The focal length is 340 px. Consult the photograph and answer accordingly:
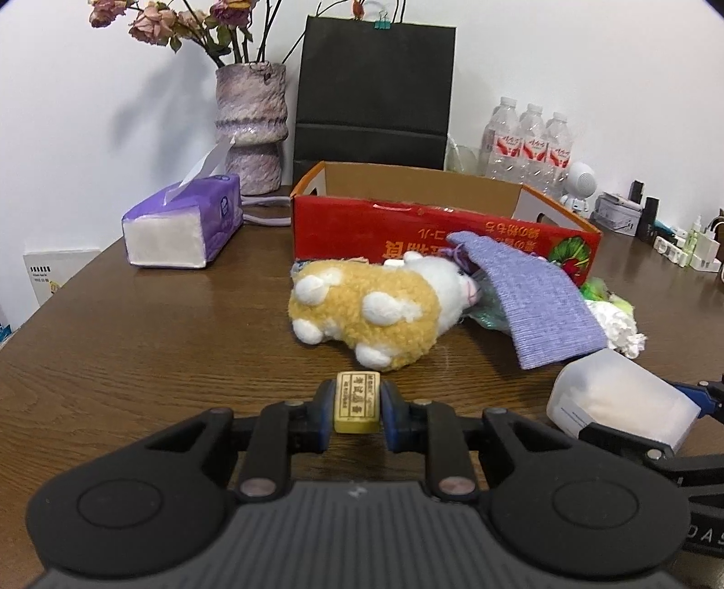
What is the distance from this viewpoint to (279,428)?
83 millimetres

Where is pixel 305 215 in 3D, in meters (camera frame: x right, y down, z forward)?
(-0.051, -0.072, 0.301)

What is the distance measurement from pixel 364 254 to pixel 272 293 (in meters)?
0.093

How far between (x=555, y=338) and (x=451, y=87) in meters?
0.465

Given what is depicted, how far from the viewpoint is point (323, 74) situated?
0.476m

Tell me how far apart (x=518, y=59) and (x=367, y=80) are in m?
0.353

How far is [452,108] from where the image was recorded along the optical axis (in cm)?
60.3

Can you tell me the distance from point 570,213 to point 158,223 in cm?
47.6

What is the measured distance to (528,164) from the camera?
1.981ft

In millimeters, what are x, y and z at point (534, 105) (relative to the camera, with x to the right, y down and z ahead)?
(355, -392, 556)

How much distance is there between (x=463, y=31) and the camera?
512 millimetres

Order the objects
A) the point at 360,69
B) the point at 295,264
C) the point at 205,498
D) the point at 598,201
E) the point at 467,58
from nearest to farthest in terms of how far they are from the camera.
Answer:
1. the point at 205,498
2. the point at 295,264
3. the point at 360,69
4. the point at 467,58
5. the point at 598,201

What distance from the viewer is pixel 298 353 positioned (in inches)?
8.99

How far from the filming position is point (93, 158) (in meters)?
0.608

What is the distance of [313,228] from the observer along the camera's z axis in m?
0.307

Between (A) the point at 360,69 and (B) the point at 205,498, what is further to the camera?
(A) the point at 360,69

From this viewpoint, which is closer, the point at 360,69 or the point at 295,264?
the point at 295,264

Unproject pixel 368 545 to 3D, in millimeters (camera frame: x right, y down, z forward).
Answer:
(1, 40, 43)

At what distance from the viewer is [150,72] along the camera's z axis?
0.527 m

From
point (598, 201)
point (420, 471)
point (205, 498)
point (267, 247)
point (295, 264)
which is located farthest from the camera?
point (598, 201)

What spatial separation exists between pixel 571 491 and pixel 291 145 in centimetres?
68.9

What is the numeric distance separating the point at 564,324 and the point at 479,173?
508 mm

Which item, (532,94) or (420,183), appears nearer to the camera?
(420,183)
